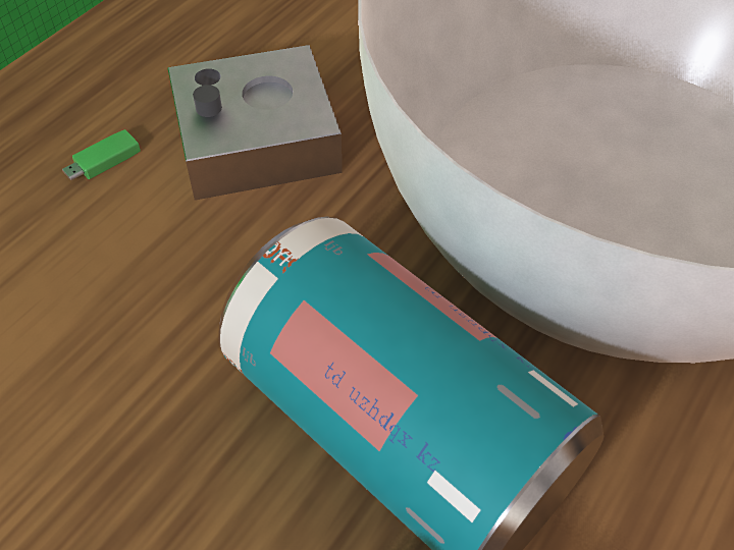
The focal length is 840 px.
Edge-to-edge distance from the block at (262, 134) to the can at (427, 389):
67 millimeters
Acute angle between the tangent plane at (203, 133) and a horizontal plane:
0 degrees
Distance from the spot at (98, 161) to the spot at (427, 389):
214 millimeters
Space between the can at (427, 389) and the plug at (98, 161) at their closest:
125 millimeters
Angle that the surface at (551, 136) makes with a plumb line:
90 degrees
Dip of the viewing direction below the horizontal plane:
53 degrees
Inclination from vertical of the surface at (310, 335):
54 degrees
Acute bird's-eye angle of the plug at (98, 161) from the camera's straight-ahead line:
48 degrees
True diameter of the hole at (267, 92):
23 millimeters
